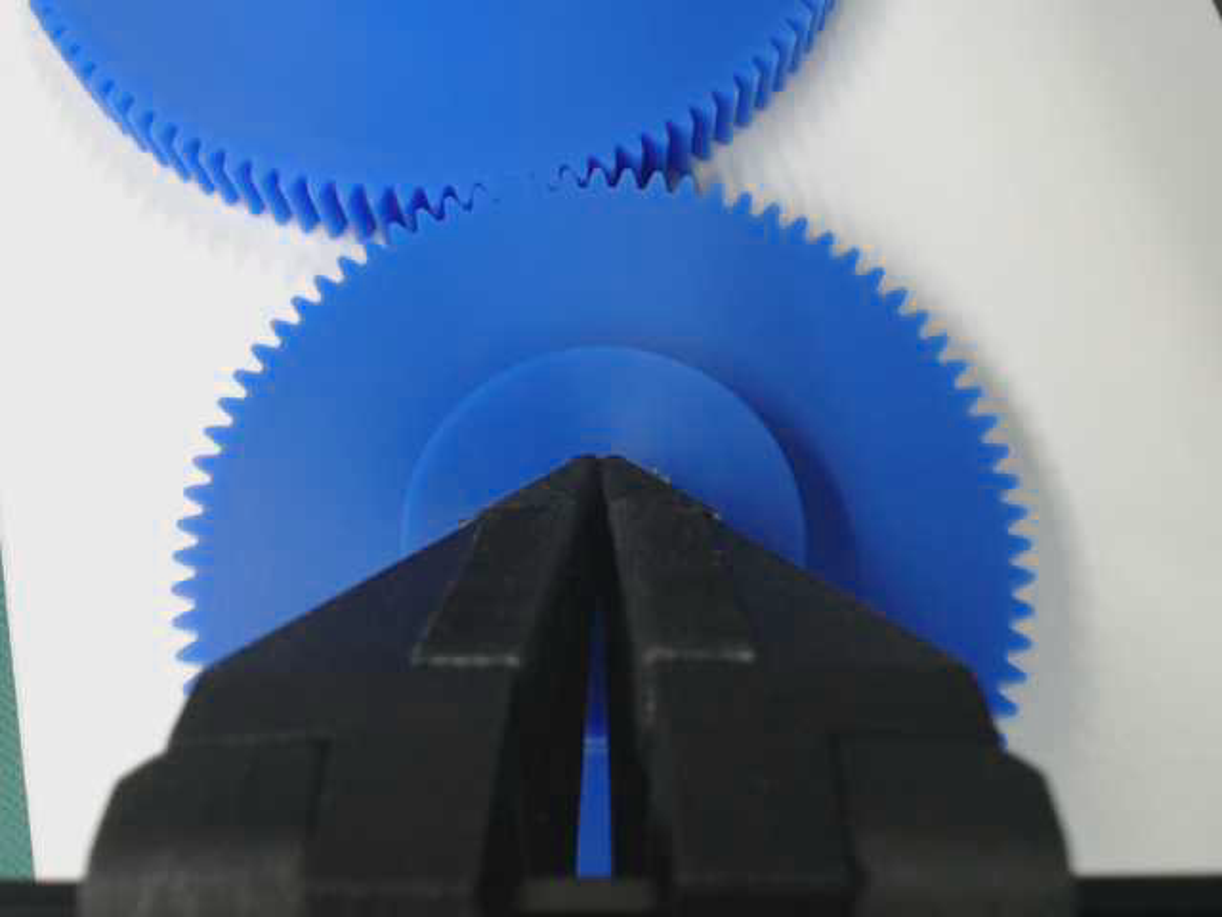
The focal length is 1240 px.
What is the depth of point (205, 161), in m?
0.18
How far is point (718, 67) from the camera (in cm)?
18.4
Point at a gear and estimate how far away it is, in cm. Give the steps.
Position in the image: (663, 329)
Edges: (222, 406), (1005, 454)
Apparent size = sqrt((1005 - 222)**2 + (454 - 406)**2) = 784 px
Real size ~ 11.2 cm
Depth = focal length * real size / apparent size = 1240 * 11.2 / 784 = 17.7 cm
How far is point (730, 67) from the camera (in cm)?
18.4
